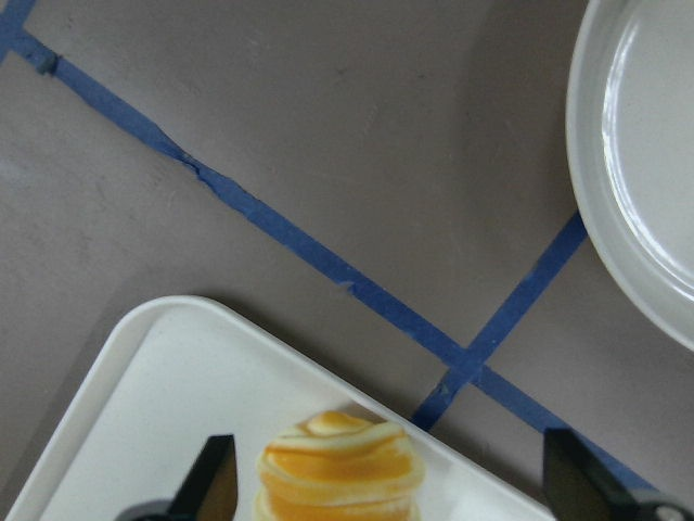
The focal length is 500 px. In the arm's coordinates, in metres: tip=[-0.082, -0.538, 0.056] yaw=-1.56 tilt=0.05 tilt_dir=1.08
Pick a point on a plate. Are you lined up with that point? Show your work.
Plate: at (630, 102)
Spot straight below the gripper: (382, 384)
Gap right in the picture ≈ 0.092 m
Gap up in the picture ≈ 0.111 m
Picture right, in the arm's axes = (cos(yaw), sin(yaw)) = (cos(-1.56), sin(-1.56)) = (0.011, -1.000)
Picture up, in the arm's axes = (-sin(yaw), cos(yaw)) = (1.000, 0.011)
Move = gap right × picture right + gap up × picture up = 0.092 × (0.011, -1.000) + 0.111 × (1.000, 0.011) = (0.112, -0.091) m
Target = tip + move = (-0.082, -0.538) + (0.112, -0.091) = (0.030, -0.629) m
Distance to move = √(0.112² + (-0.091)²) = 0.144 m
Lined up (within 0.02 m)? 0.144 ≥ 0.02, so no
